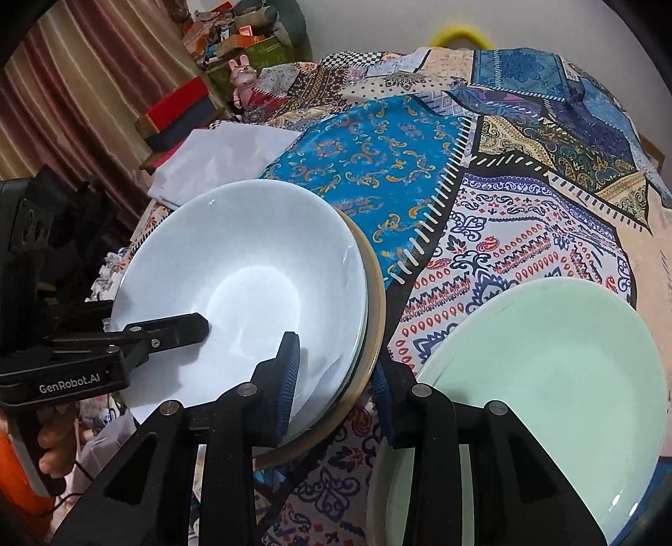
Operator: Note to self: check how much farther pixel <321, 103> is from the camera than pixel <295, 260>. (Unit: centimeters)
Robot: Roughly 52.1 cm farther from the camera.
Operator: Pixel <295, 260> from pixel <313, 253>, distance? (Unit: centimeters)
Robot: Approximately 1.7 cm.
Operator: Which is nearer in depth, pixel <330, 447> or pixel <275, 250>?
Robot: Pixel <330, 447> is nearer the lens.
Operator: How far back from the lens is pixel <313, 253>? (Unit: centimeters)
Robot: 13.7 cm from the camera.
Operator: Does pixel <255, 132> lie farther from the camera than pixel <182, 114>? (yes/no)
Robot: No.
